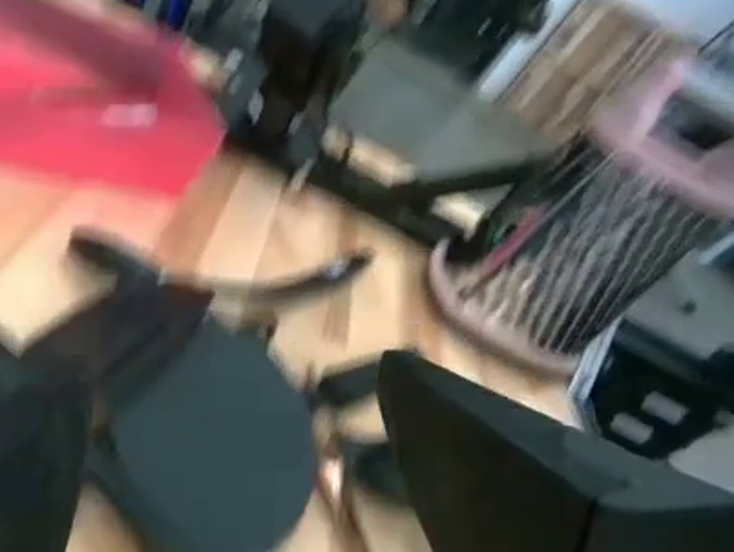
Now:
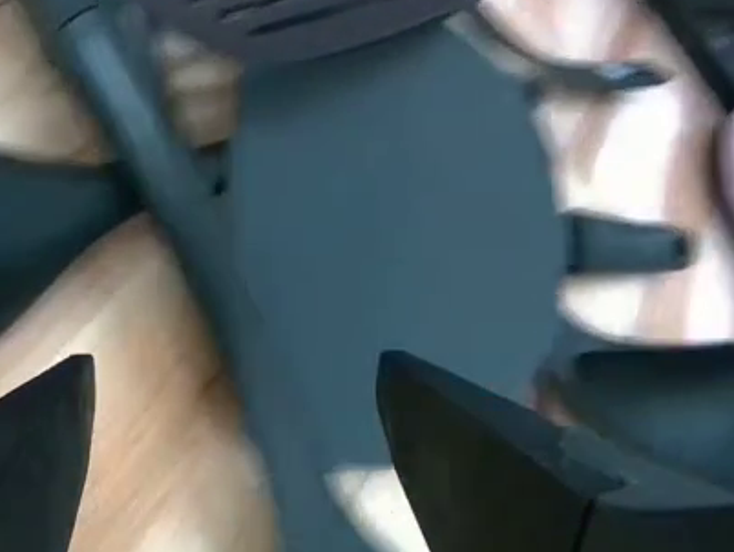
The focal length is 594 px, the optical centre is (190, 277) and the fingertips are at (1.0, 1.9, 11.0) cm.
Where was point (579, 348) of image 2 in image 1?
[356, 453]
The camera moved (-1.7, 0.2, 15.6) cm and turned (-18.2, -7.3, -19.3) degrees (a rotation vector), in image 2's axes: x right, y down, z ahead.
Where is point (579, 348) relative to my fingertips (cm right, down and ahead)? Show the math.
In image 1: (356, 453)
Lens distortion: small
Corrected for the turn = (356, 453) rotated by (18.2, 7.3, 19.3) degrees = (392, 322)
Parallax in x = 392 - 579 = -187 px
Pixels from centre = 392 - 190 = 202 px
Depth = (focal length · move right - pixels from centre · move ahead) / parallax = (594 · (-1.7) - 202 · 15.6) / (-187) = (-1009.8 - 3151.2) / (-187) = -4161 / (-187) = 22.3 cm
Right of the camera ≈ 14.9 cm
Down from the camera ≈ 2.7 cm
From the fingertips = (right, down, depth) - fingertips = (14.9, 2.7, 22.3) - (1.0, 1.9, 11.0) = (13.9, 0.8, 11.3) cm
Is that point where the fingertips would close? no
